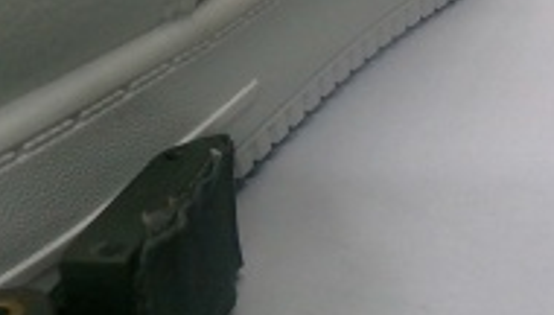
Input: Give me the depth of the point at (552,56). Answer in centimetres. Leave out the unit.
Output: 13.2
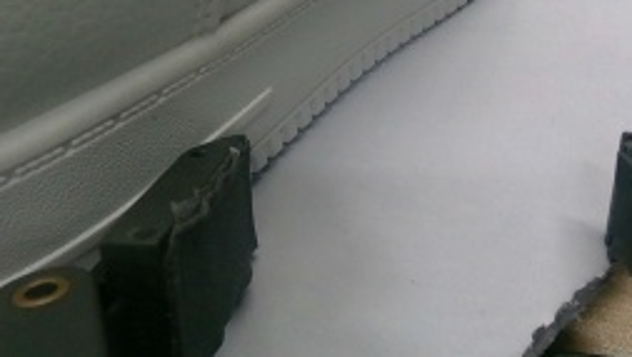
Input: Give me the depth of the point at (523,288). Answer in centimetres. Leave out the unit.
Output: 9.5
